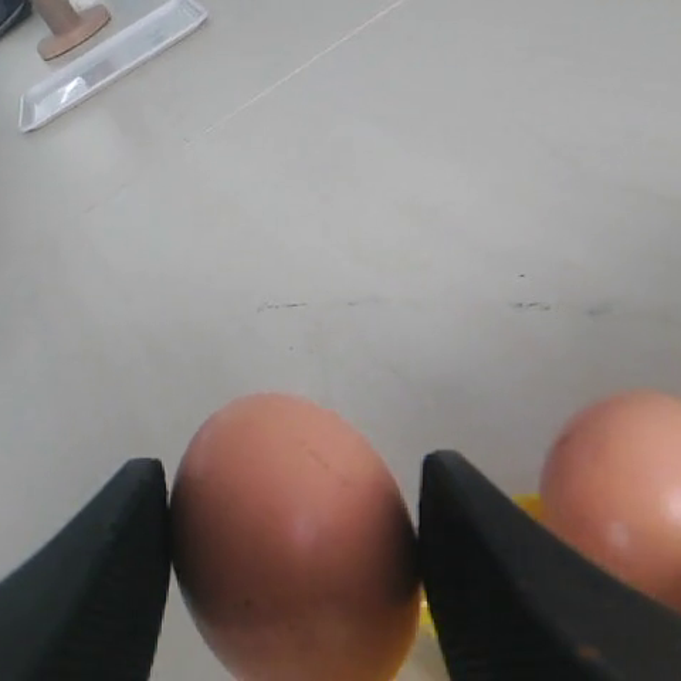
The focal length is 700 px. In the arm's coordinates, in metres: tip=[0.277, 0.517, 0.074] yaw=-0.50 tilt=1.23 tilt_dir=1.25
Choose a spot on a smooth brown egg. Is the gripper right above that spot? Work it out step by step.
Smooth brown egg: at (285, 569)
Going straight down, the gripper lands at: (291, 509)
Error right in the image ≈ 0.003 m
Error up in the image ≈ -0.016 m
Image right, in the arm's axes = (cos(yaw), sin(yaw)) = (cos(-0.50), sin(-0.50)) = (0.878, -0.479)
Image up, in the arm's axes = (-sin(yaw), cos(yaw)) = (0.479, 0.878)
Move = error right × image right + error up × image up = 0.003 × (0.878, -0.479) + (-0.016) × (0.479, 0.878) = (-0.005, -0.015) m
Target = tip + move = (0.277, 0.517) + (-0.005, -0.015) = (0.272, 0.502) m
Distance to move = √((-0.005)² + (-0.015)²) = 0.016 m
Lined up (within 0.02 m)? 0.016 < 0.02, so yes
